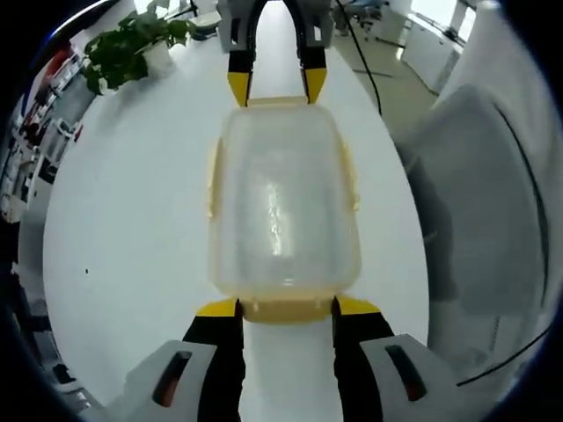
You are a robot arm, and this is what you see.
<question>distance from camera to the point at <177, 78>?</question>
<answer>approximately 13.2 inches</answer>
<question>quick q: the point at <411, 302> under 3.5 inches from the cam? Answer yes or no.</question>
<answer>no</answer>
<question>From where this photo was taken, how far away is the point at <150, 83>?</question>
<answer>approximately 13.8 inches</answer>
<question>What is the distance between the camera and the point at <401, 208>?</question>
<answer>approximately 8.5 inches</answer>
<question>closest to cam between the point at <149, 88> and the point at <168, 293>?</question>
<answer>the point at <168, 293></answer>
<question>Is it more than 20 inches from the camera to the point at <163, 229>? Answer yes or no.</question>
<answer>no</answer>
